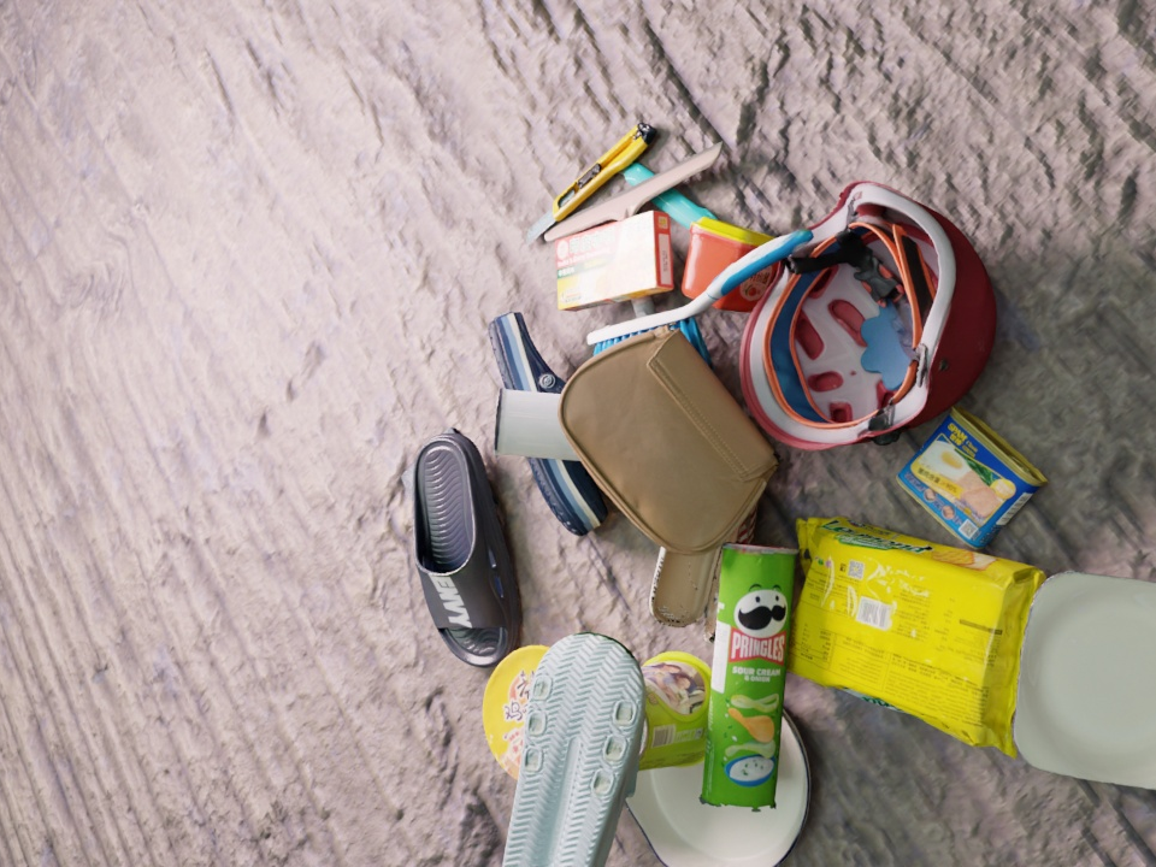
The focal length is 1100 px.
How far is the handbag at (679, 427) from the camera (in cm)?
101.4
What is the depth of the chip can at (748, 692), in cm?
100.5
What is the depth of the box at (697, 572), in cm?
108.4
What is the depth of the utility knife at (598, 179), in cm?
121.8
